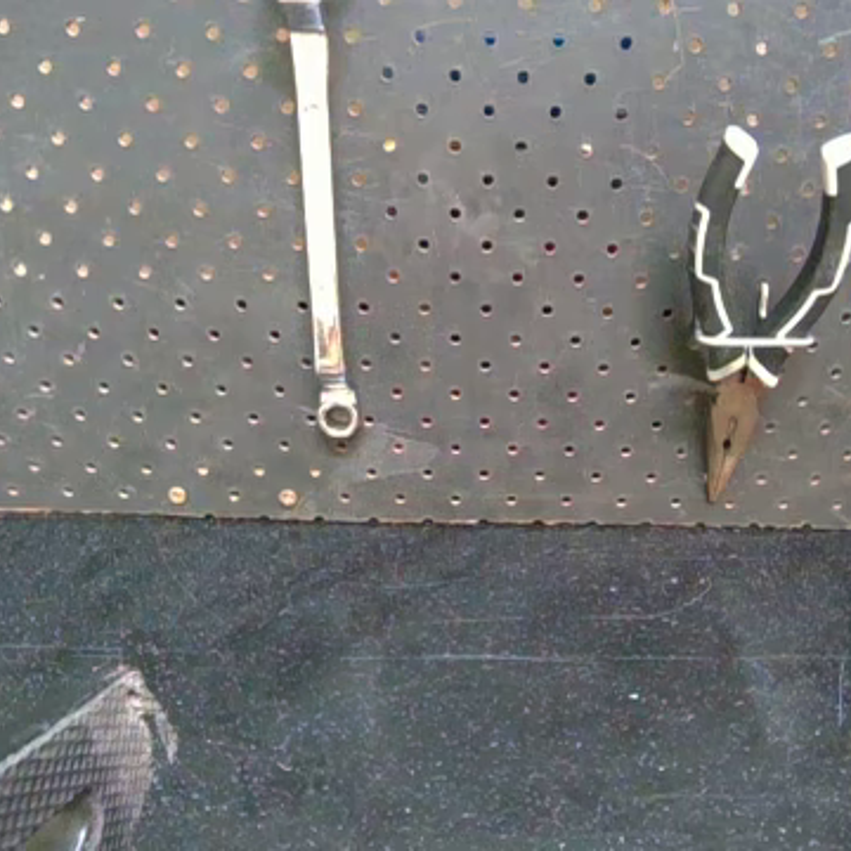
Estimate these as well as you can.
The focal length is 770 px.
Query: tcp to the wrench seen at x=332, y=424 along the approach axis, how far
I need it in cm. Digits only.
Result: 24.0
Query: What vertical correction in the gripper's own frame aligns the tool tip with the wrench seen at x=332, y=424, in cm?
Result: down: 8.2
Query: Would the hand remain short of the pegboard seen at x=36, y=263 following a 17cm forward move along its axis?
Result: yes
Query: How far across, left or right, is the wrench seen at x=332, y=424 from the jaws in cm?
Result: left: 9.4
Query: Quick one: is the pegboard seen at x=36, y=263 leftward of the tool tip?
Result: yes
